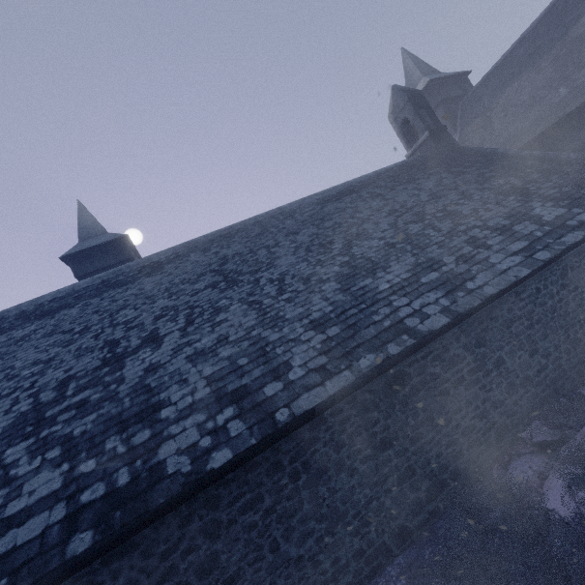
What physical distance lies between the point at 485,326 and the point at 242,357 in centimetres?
534

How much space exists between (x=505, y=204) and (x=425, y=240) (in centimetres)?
342

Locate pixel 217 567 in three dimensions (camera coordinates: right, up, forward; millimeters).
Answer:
(-1118, -4073, 4588)

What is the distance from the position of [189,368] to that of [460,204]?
1003cm

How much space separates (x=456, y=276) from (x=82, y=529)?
8.49m

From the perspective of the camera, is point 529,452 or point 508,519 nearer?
point 508,519

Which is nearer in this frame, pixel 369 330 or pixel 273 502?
pixel 273 502

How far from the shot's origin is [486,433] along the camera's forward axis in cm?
613

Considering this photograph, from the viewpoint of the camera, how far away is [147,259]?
11.6 meters

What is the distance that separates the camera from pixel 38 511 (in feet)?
15.4

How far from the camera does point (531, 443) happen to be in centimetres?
598

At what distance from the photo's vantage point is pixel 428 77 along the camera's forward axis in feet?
74.8

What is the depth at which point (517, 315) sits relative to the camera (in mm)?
6995

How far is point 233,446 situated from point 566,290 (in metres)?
8.49

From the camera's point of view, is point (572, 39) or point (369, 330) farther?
point (572, 39)

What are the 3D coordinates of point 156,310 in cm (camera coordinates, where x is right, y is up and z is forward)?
(-383, -51, 874)

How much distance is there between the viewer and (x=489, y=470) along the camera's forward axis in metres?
5.97

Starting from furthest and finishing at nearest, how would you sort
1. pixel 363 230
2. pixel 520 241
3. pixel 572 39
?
pixel 572 39 > pixel 363 230 > pixel 520 241

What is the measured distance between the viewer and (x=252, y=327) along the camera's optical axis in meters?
7.26

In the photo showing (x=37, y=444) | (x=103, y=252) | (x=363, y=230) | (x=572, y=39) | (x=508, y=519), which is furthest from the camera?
(x=103, y=252)

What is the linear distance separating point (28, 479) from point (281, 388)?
440 centimetres

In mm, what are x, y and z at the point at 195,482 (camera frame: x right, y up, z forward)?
(-1435, -2827, 4602)

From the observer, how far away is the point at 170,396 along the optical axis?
603cm
